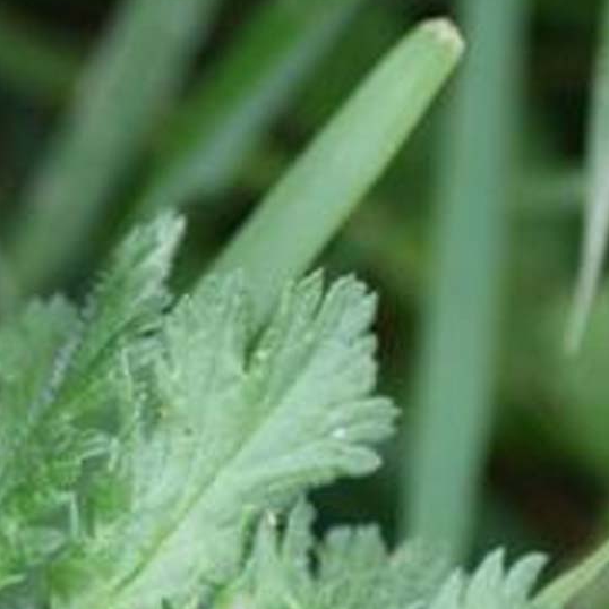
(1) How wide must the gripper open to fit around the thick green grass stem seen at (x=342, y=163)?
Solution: From the image, the width of the thick green grass stem seen at (x=342, y=163) is estimated at 4 mm.
